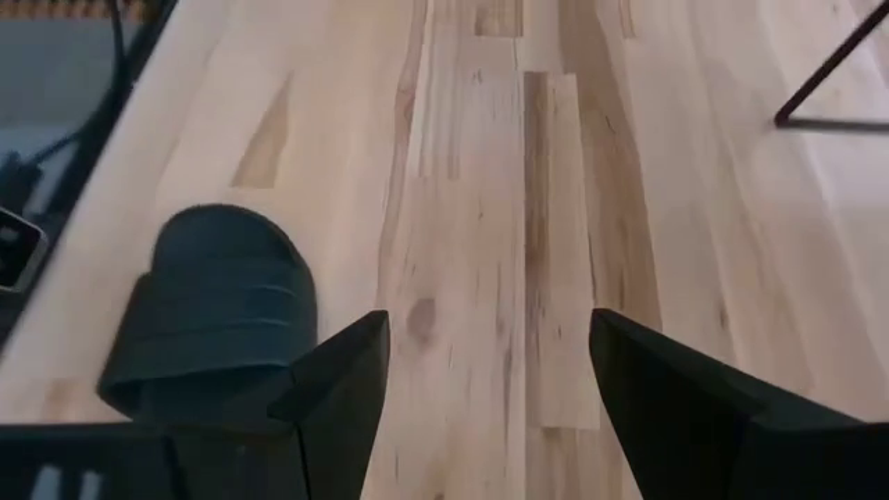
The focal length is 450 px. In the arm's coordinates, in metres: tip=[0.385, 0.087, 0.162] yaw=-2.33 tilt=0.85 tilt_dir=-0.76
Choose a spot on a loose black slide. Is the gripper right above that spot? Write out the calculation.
Loose black slide: pixel (209, 313)
Where the gripper would land: (475, 422)
Gap right in the picture: about -0.136 m
Gap up in the picture: about 0.045 m
Picture right, in the arm's axes = (cos(yaw), sin(yaw)) = (cos(-2.33), sin(-2.33)) = (-0.688, -0.725)
Picture up, in the arm's axes = (-sin(yaw), cos(yaw)) = (0.725, -0.688)
Move = gap right * picture right + gap up * picture up = -0.136 * (-0.688, -0.725) + 0.045 * (0.725, -0.688) = (0.126, 0.068) m
Target = tip + move = (0.385, 0.087) + (0.126, 0.068) = (0.511, 0.155) m
Distance to move = sqrt(0.126^2 + 0.068^2) = 0.143 m
Lined up (within 0.02 m)? 0.143 >= 0.02, so no
